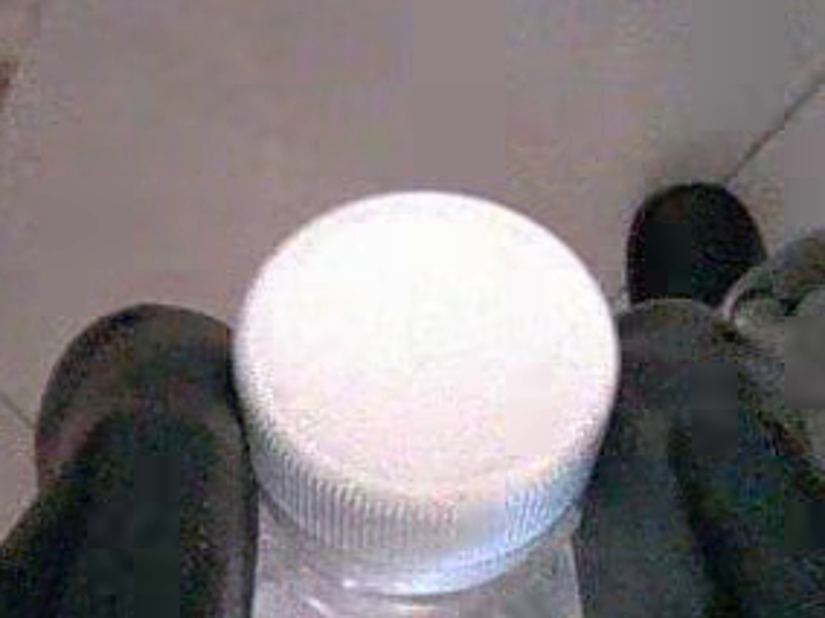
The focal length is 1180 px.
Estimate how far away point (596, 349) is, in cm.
8.7
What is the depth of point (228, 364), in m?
0.089
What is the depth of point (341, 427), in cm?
8.3
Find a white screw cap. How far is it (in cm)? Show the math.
Pixel: (425, 343)
Edges: (285, 242), (558, 515)
Apparent span = sqrt((558 - 285)^2 + (515 - 242)^2) = 386 px
Actual span: about 2.9 cm
Depth = focal length * actual span / apparent span = 1180 * 2.9 / 386 = 8.9 cm
